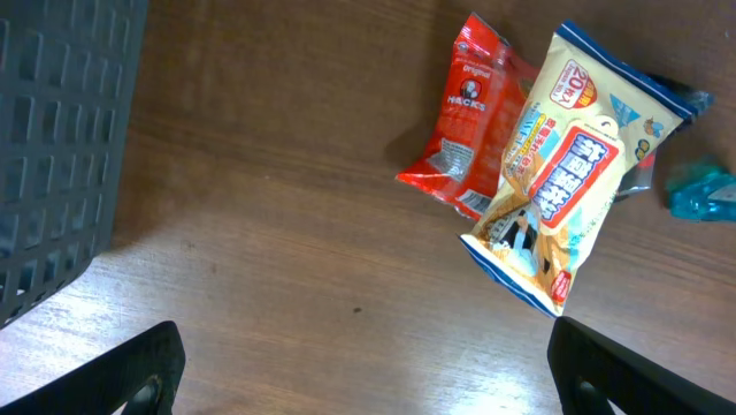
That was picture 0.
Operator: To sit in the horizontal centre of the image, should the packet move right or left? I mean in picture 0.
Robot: left
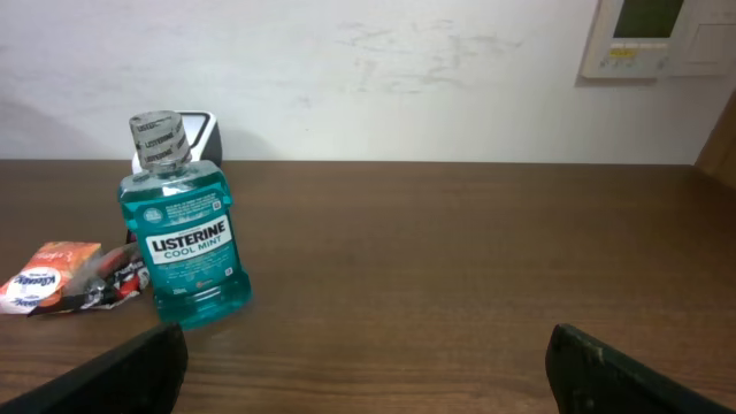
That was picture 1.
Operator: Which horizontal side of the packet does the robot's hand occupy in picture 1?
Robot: right
